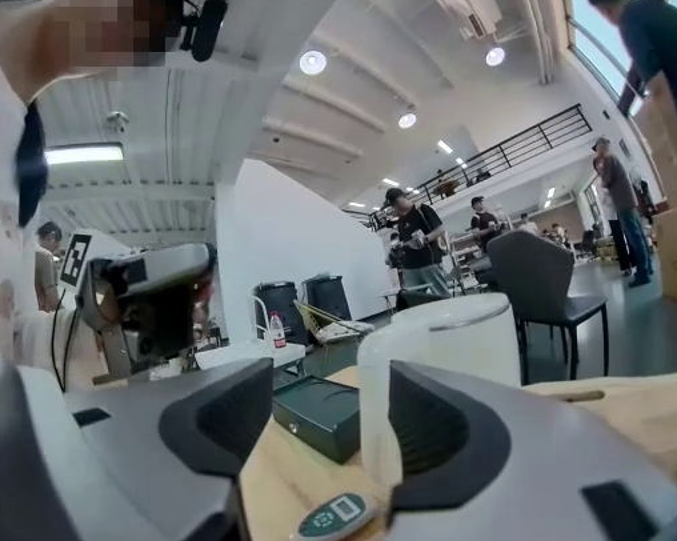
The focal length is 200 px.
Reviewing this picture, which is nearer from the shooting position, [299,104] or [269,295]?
[269,295]

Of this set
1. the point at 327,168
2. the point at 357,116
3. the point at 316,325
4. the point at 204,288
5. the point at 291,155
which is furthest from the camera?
the point at 327,168

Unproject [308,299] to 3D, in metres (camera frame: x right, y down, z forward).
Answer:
(-0.465, 0.450, 3.101)

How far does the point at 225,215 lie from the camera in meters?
2.22

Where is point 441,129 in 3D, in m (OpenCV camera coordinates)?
(3.110, -4.088, 4.861)

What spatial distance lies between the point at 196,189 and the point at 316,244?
2151 mm

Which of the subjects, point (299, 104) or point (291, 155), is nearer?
point (299, 104)

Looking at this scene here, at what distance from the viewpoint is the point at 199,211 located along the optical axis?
9.889ft

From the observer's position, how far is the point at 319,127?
521.3 cm

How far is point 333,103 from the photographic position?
4.36 m

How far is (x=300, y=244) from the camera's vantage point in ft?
10.93

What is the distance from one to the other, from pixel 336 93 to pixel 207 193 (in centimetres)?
437.9

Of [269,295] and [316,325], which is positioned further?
[269,295]

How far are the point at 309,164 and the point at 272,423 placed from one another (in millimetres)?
7573

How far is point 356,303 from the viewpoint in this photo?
3.91 meters

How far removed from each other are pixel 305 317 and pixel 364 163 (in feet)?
23.93

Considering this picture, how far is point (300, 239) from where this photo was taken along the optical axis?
3.36 m

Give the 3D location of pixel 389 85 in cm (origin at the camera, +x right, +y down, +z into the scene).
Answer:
(143.6, -481.6, 407.4)

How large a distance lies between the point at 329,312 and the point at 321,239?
4.685 ft

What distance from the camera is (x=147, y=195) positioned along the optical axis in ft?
6.28

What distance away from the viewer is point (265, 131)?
4.64 metres

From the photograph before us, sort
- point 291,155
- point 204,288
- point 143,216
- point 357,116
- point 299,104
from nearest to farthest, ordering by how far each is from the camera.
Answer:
point 204,288 → point 143,216 → point 299,104 → point 357,116 → point 291,155

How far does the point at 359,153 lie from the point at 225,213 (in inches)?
250.41
